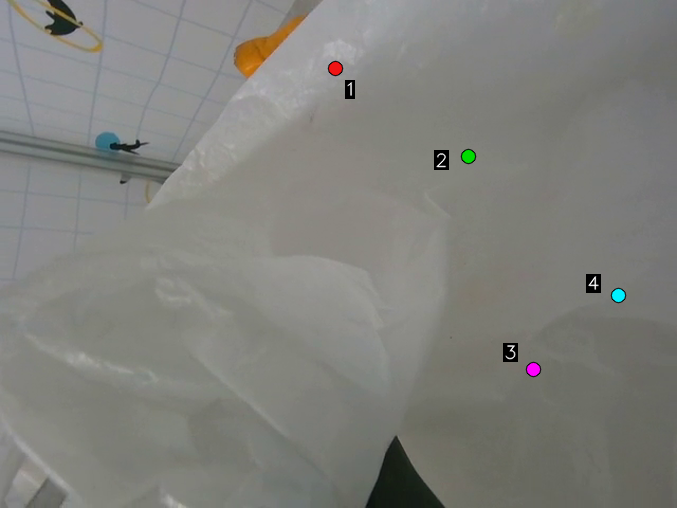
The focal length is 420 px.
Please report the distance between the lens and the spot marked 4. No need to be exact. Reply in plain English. 18cm or so.
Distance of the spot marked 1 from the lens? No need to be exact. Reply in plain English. It's about 18cm away.
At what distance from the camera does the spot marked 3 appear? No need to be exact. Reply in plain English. 20cm.
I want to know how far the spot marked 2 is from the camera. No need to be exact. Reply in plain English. Its depth is about 21cm.
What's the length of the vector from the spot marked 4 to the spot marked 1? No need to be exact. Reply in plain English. Looks like 16cm.
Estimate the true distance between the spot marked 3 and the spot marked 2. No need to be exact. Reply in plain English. Estimated: 11cm.
